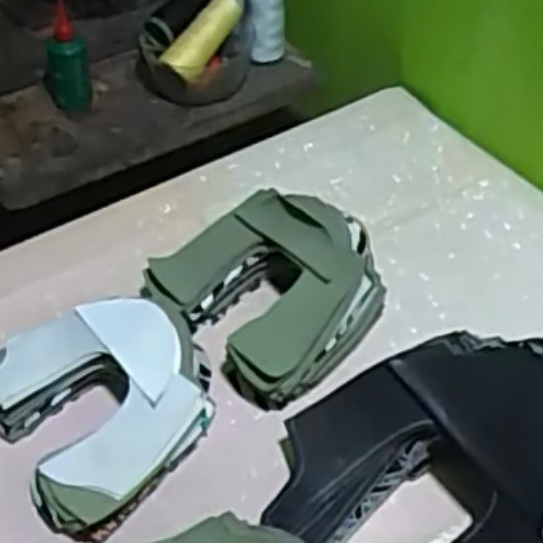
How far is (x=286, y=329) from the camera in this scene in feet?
2.238

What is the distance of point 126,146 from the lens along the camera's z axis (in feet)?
3.039

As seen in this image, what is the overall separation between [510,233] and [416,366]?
251 mm

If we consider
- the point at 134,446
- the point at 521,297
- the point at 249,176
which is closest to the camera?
the point at 134,446

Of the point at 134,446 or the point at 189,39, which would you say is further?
the point at 189,39

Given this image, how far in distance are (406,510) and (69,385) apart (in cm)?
26.2

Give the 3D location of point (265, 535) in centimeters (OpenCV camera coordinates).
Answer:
(-0.4, 16.0, 54.9)

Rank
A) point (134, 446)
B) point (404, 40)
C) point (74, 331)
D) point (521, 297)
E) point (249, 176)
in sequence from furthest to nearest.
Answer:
point (404, 40) → point (249, 176) → point (521, 297) → point (74, 331) → point (134, 446)

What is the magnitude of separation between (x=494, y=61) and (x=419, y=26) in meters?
0.092

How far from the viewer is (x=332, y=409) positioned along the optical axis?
0.640 m

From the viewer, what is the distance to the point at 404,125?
948mm

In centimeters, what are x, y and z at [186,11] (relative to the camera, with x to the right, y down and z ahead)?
(-9.2, -27.6, 97.2)

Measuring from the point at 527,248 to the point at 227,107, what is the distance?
35.5cm

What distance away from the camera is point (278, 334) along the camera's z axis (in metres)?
0.682

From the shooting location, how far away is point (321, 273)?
70.1cm

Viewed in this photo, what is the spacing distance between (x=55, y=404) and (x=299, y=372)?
0.617 ft

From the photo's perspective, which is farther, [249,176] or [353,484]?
[249,176]

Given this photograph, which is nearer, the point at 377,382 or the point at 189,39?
the point at 377,382

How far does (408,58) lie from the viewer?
992mm

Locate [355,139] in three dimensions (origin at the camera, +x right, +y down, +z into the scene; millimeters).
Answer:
(82, -132, 932)

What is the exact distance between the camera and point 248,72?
1.009 metres

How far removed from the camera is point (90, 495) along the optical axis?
1.971ft

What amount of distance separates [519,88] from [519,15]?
82 millimetres
